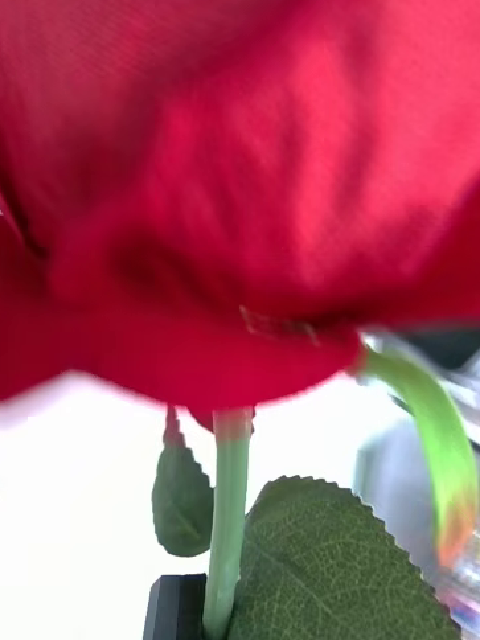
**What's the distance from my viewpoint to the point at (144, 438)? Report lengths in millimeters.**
254 millimeters

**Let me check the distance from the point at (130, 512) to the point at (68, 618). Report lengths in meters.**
0.070 meters

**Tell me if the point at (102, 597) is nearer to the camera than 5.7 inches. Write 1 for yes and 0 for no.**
0

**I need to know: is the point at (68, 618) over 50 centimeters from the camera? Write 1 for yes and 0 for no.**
0

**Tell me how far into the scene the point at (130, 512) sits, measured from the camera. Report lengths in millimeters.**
272 millimeters

